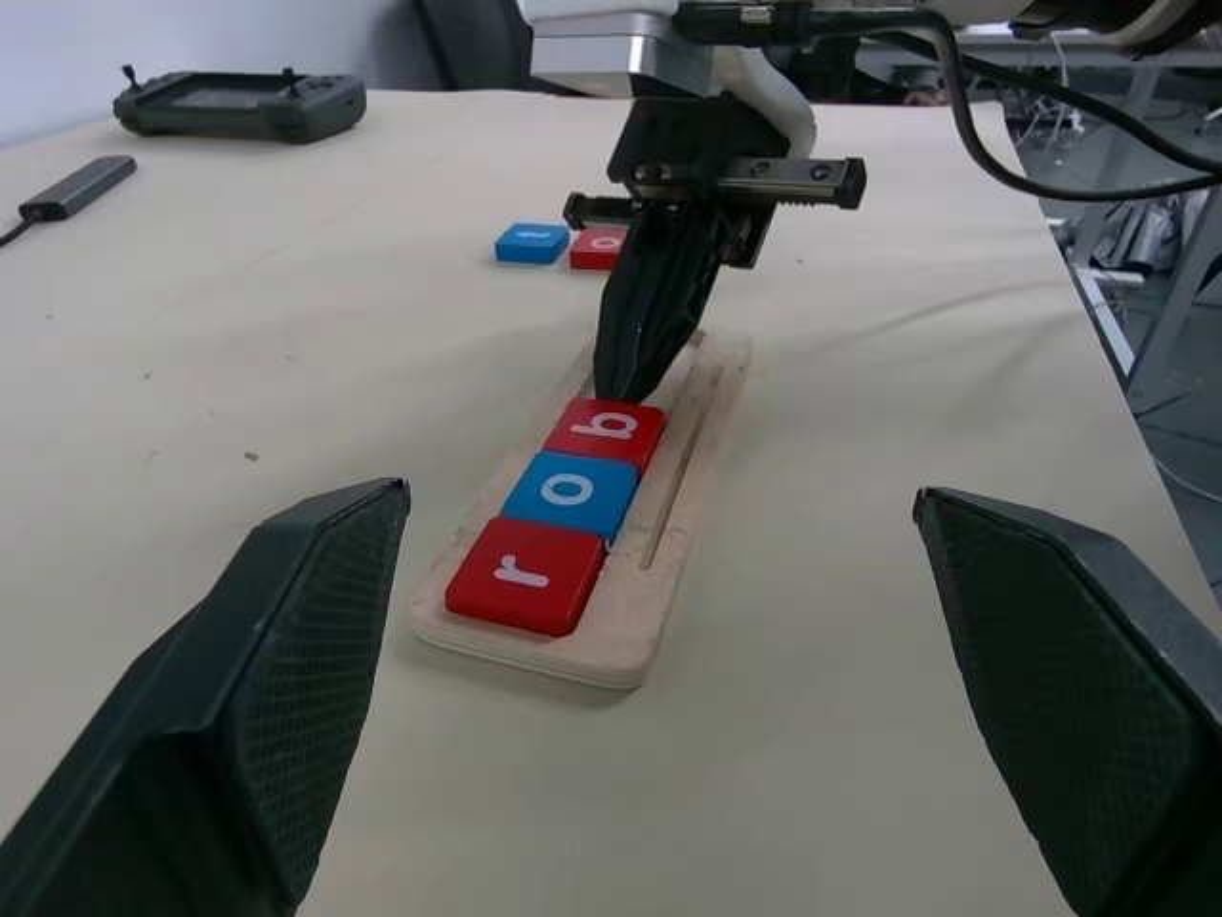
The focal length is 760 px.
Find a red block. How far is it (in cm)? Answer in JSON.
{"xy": [527, 574], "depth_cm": 18.7}
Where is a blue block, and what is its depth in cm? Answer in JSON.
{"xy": [569, 491], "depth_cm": 21.2}
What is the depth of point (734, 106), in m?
0.23
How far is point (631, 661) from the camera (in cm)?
17.6
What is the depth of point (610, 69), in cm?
19.7
